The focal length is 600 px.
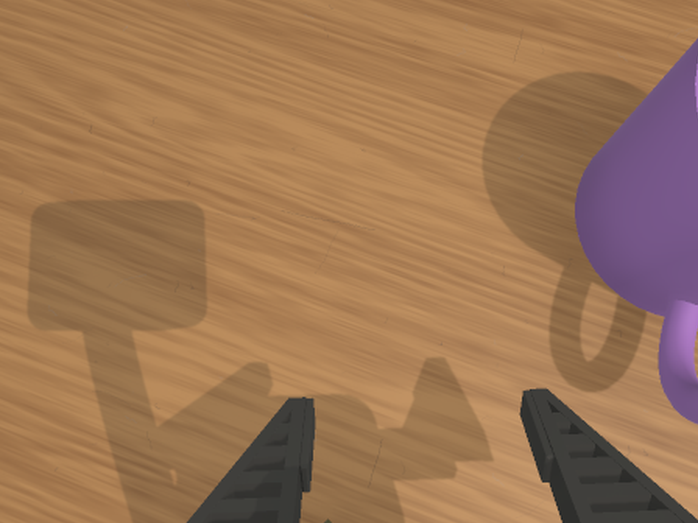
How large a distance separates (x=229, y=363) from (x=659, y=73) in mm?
196

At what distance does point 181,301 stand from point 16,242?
6.6 cm

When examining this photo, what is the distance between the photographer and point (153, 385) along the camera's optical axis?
0.21 meters

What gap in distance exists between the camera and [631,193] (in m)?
0.17

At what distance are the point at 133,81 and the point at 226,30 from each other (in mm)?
42

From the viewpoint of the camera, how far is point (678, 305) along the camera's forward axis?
7.14 inches

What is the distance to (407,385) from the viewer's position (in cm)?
20.7

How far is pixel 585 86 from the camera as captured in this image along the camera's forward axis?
0.23 metres

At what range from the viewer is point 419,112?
0.747 ft

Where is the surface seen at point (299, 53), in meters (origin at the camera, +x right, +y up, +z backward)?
(-0.019, 0.083, -0.236)

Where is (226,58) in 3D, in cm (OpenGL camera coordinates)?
(-4.8, 8.1, -23.8)

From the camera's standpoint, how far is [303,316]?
215 mm

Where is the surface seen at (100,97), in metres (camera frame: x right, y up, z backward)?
(-0.097, 0.064, -0.238)

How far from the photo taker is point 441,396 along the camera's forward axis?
0.21m

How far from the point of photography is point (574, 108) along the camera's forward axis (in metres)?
0.22

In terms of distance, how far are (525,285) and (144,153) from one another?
151 millimetres
